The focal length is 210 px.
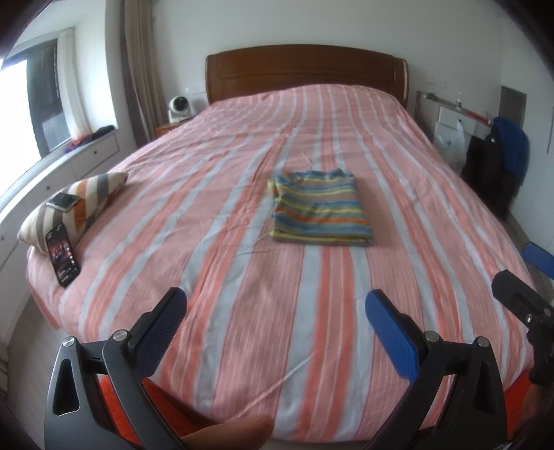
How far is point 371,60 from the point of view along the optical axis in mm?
1207

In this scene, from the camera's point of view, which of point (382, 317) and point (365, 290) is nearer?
point (382, 317)

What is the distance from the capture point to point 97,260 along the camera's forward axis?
1.073ft

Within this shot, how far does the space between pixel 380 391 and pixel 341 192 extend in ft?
1.256

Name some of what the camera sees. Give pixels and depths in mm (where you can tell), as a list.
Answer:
- lit black smartphone (63,254)
- brown wooden headboard (305,70): 1380 mm
- white round fan (178,107): 1731 mm
- folded striped garment (320,207): 406 mm
- bed (242,328): 248 mm
- diagonally striped cushion (80,204)

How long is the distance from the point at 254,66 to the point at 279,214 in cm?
173.6

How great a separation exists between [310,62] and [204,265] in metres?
1.776

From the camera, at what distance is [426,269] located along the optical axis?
0.956 feet

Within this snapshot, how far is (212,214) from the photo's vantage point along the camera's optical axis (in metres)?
0.429

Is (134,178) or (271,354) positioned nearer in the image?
(271,354)

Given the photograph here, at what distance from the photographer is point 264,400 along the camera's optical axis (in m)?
0.182

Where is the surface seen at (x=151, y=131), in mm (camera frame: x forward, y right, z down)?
(1834, -1315, -1029)

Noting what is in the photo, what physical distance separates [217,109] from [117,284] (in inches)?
61.83

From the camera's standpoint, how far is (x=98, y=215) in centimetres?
44.9

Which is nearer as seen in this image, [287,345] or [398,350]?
[398,350]

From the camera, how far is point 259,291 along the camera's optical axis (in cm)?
28.8

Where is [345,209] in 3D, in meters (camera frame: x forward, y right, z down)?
(0.389, 0.136, -0.034)

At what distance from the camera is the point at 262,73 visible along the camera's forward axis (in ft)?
4.793
